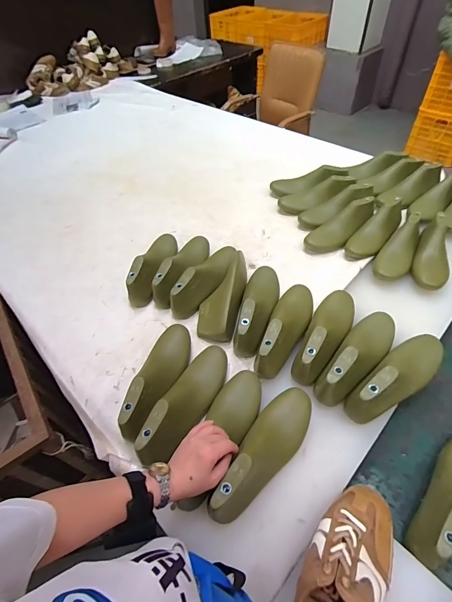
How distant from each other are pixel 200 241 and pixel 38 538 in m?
0.767

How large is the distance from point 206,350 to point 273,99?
2.132 m

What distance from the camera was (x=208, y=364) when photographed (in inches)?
25.62

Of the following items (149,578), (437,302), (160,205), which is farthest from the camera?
(160,205)

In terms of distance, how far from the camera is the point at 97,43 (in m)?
1.978

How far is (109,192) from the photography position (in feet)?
3.832

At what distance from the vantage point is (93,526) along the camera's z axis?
37.1cm

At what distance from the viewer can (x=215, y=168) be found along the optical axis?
1.308 metres

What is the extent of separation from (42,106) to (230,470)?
2307 mm

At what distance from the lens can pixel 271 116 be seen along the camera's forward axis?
2.179 meters

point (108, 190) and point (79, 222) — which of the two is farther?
point (108, 190)

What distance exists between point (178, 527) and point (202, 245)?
669 mm

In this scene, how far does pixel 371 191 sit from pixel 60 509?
3.506 ft

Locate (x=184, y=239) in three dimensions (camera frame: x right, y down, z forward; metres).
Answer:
(-0.124, -0.186, 0.945)

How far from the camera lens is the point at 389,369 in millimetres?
568

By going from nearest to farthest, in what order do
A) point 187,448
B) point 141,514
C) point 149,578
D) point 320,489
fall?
1. point 149,578
2. point 141,514
3. point 187,448
4. point 320,489

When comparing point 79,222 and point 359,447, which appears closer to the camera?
point 359,447

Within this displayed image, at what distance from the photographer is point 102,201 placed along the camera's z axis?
3.647ft

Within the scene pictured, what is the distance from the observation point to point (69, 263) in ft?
3.019

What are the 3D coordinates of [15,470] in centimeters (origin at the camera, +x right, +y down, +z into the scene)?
(-42.6, 34.3, 63.6)

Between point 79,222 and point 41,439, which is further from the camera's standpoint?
point 79,222

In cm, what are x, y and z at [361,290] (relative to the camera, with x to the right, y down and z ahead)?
(34.1, -2.5, 78.9)

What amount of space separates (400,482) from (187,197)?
1061 mm
